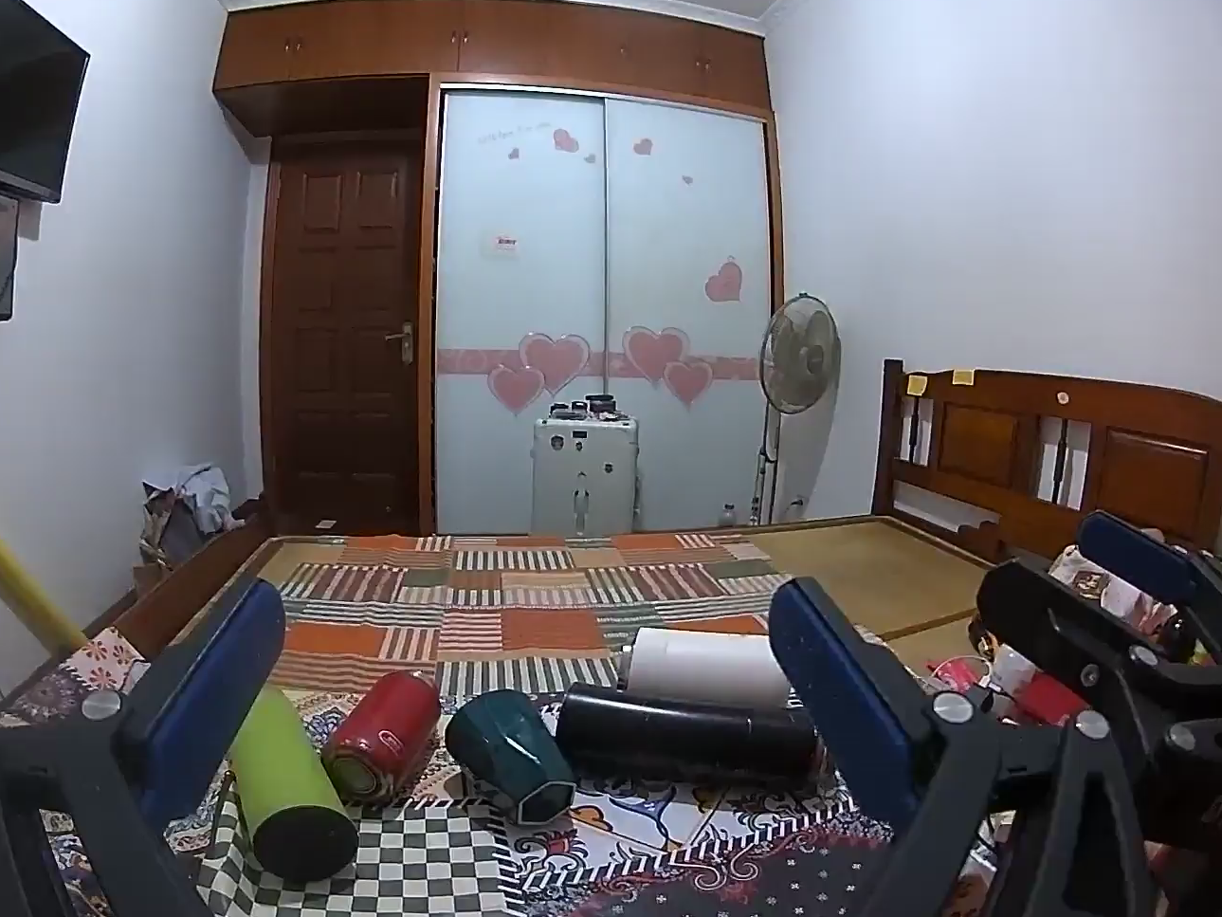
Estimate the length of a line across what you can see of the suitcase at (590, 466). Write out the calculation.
Real size ≈ 37.5 cm
Edges: (532, 464), (637, 468)
Apparent size = √((637 − 532)² + (468 − 464)²) = 105 px
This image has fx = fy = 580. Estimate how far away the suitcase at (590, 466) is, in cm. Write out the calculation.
Depth = focal length × real size ÷ apparent size = 580 × 37.5 ÷ 105 = 207.1 cm
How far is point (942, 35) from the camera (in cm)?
117.5
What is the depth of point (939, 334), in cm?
145.4
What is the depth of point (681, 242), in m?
2.397
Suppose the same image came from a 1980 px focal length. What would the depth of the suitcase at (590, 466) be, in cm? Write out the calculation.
Depth = focal length × real size ÷ apparent size = 1980 × 37.5 ÷ 105 = 707.1 cm
